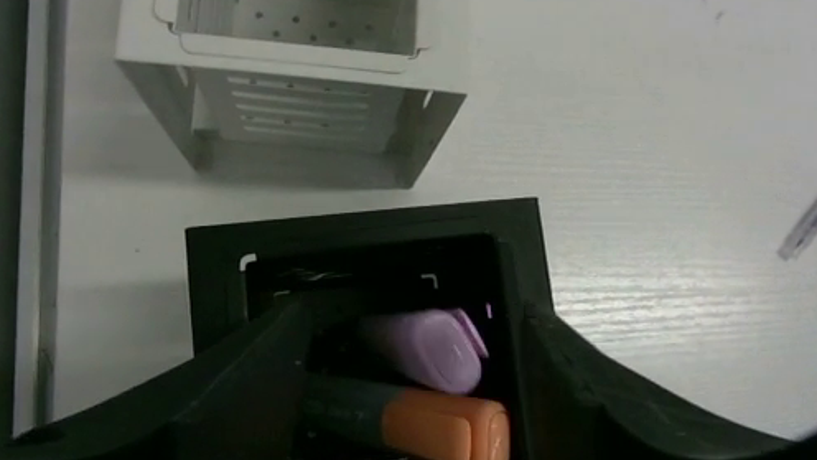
Tell me whether the white organiser @ x=300, y=107 needs to go down or up in the image to reach the black organiser @ x=366, y=236.
[A] up
[B] down
B

Along the camera's axes, how far is it from the stubby purple marker @ x=429, y=348 to the white organiser @ x=300, y=107 in each of left/right, up/down and forward/back?
[A] right: 50 mm, down: 84 mm, forward: 50 mm
[B] left: 50 mm, down: 84 mm, forward: 50 mm
[C] right: 50 mm, up: 84 mm, forward: 50 mm
[D] left: 50 mm, up: 84 mm, forward: 50 mm
D

To reach the white organiser @ x=300, y=107, which way would the fatter orange marker @ x=435, y=431 need to slide across the image, right or left?
[A] right
[B] left
B

In the image, should the fatter orange marker @ x=435, y=431 move up or down to reach the black organiser @ x=366, y=236?
[A] down
[B] up
B

Would the robot find the stubby purple marker @ x=429, y=348 narrow enough for its fingers, which open to 10 mm?
[A] No
[B] Yes
A

